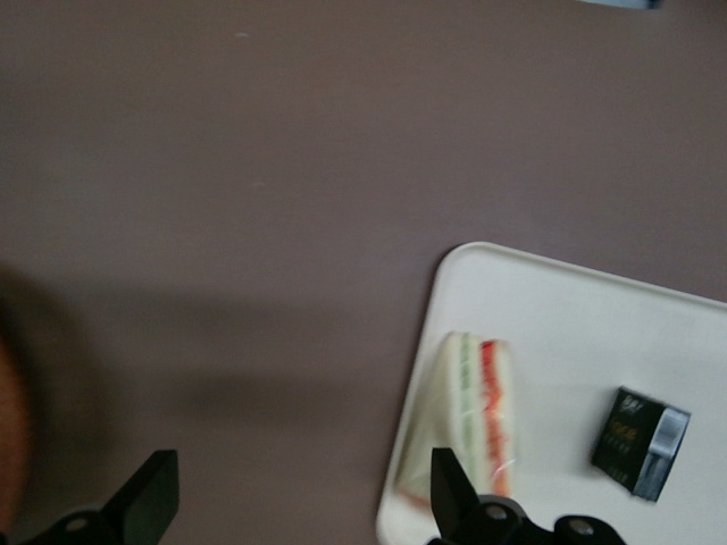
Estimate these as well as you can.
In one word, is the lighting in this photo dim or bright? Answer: Dim
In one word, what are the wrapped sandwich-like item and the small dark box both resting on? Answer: Tray
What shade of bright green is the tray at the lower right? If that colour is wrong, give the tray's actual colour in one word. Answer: White
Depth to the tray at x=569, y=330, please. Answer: 37.4 centimetres.
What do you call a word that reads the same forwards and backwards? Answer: A palindrome
